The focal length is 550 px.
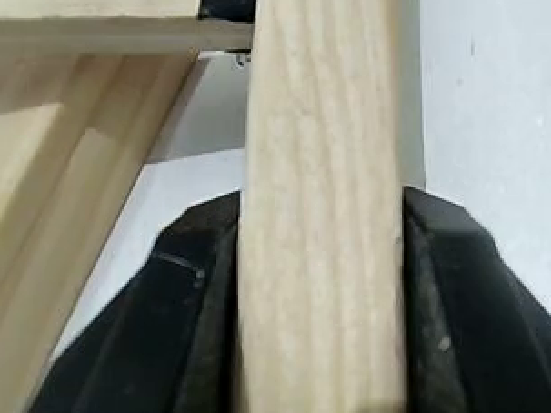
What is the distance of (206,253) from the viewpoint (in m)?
0.071

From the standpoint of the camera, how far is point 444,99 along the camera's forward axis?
121mm

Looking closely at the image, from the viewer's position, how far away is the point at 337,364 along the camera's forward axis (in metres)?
0.070

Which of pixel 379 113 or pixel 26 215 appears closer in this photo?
pixel 379 113

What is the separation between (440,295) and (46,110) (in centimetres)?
9.9

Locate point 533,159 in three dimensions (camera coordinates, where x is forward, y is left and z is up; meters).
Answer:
(0.110, -0.054, 0.010)

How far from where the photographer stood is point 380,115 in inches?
3.21

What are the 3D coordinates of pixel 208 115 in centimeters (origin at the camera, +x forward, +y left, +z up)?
(14.1, 1.7, 2.3)

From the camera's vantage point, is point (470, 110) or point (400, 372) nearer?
point (400, 372)

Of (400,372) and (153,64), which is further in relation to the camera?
(153,64)

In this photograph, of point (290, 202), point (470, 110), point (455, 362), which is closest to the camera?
point (455, 362)

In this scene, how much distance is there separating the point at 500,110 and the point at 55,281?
0.106 m

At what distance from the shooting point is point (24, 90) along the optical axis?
13.0 cm

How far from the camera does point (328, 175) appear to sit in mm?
78

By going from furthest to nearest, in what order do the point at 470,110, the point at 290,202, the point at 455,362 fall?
the point at 470,110 > the point at 290,202 > the point at 455,362

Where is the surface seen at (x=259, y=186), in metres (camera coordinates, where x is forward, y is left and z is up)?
(0.080, 0.002, 0.003)

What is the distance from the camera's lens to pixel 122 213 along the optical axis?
142 mm

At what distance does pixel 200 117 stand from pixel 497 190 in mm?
74

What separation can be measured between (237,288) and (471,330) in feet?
0.104

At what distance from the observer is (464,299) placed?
0.062 m

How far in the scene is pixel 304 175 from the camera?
7.9 cm
